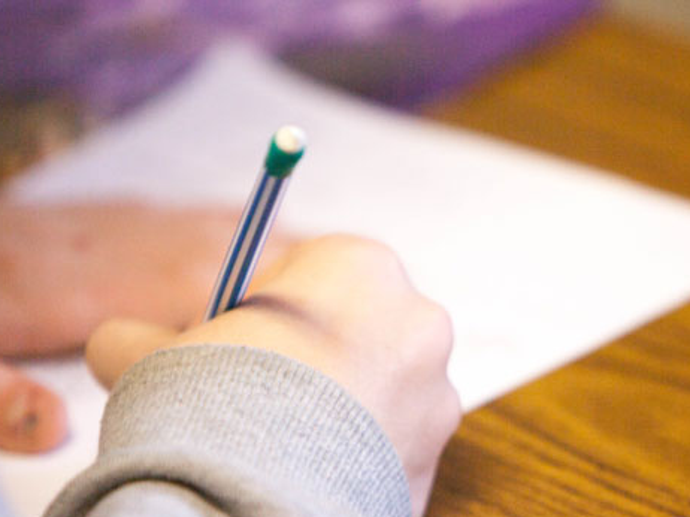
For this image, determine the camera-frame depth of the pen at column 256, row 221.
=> Around 51.6 centimetres.
